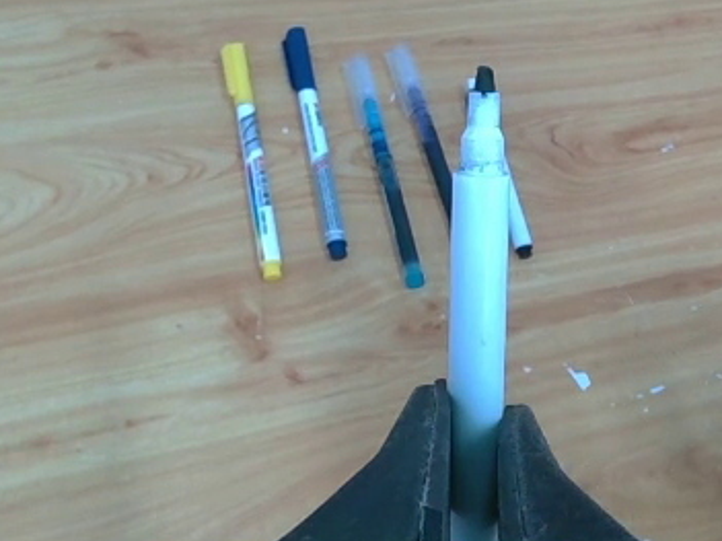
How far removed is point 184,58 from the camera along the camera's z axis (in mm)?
468

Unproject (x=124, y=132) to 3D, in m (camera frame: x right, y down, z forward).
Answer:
(-0.122, -0.071, 0.446)

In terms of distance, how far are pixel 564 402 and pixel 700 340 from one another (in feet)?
0.288

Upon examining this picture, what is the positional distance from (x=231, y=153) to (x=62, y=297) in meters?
0.112

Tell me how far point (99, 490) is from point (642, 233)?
307 millimetres

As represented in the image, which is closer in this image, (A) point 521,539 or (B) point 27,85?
(A) point 521,539

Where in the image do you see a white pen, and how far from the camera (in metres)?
(480, 295), 0.125 metres

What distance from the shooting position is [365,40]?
481mm

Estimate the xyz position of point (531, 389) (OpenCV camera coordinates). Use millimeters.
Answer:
(87, 61, 399)

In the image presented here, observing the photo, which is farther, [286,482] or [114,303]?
[114,303]

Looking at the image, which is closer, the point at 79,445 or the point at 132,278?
the point at 79,445

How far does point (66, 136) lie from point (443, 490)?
0.394m

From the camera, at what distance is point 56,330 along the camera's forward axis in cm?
40.0

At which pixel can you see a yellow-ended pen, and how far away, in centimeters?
[254, 161], 43.3 centimeters

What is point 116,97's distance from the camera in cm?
45.4

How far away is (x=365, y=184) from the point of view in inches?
17.38

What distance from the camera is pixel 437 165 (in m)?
0.442

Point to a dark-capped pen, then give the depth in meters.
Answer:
(315, 142), 0.441 meters

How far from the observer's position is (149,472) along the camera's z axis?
1.230ft

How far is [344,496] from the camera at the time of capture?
9.5cm
